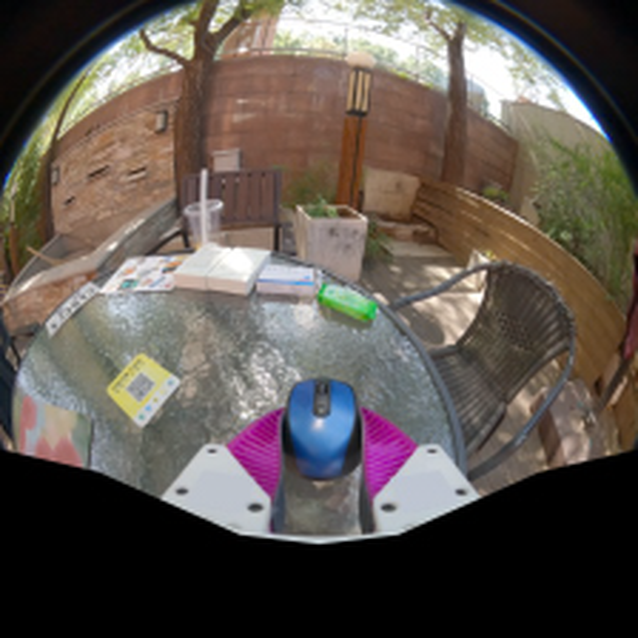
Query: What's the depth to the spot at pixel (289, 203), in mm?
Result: Looks like 3036 mm.
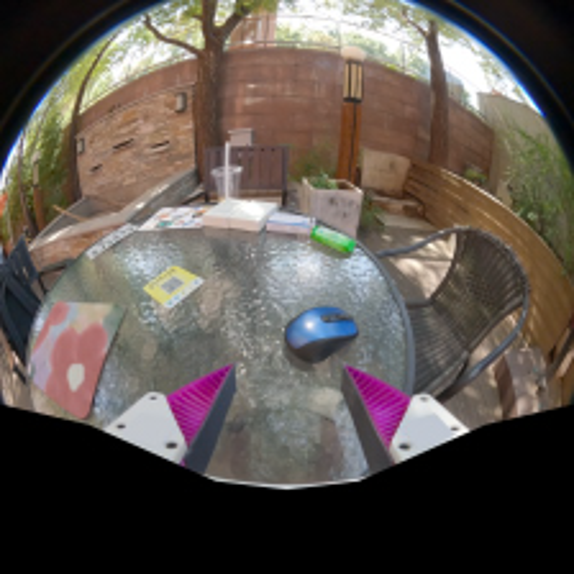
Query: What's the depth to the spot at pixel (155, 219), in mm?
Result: Looks like 550 mm.
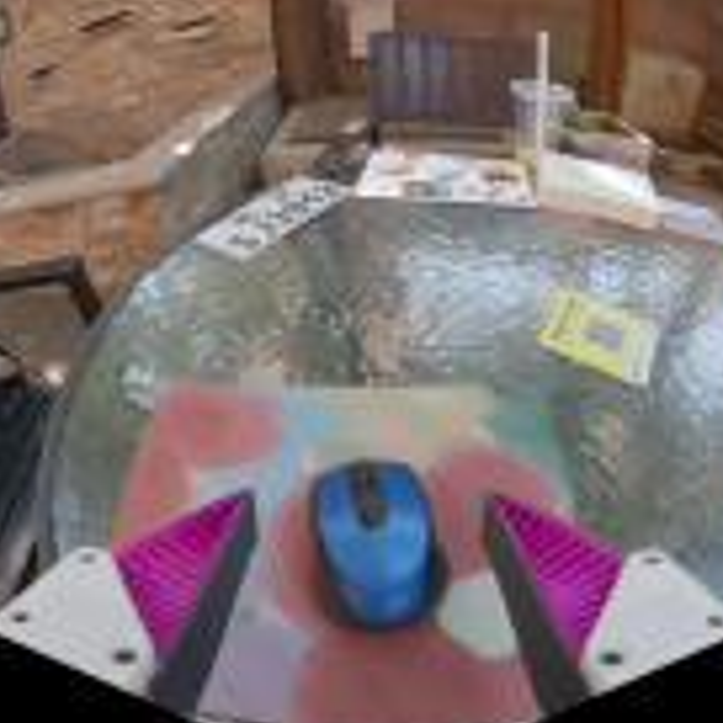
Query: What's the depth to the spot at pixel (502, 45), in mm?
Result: Looks like 955 mm.
